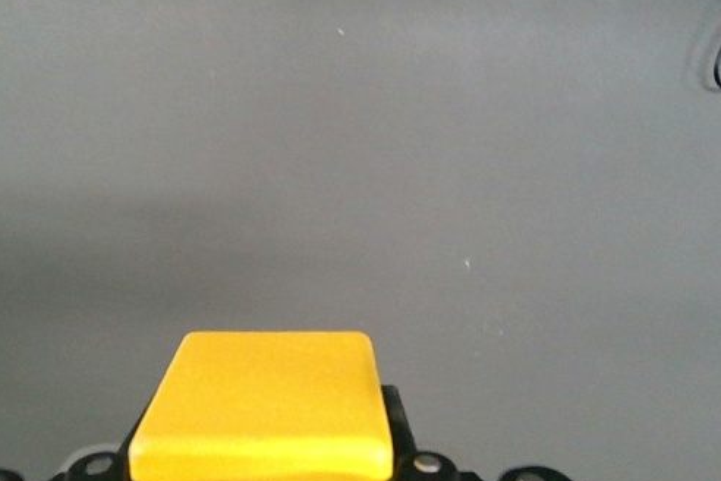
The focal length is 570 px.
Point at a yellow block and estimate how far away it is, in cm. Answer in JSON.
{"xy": [261, 450], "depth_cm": 10.5}
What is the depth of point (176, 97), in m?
0.544
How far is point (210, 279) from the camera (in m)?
0.592
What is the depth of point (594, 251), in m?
0.559
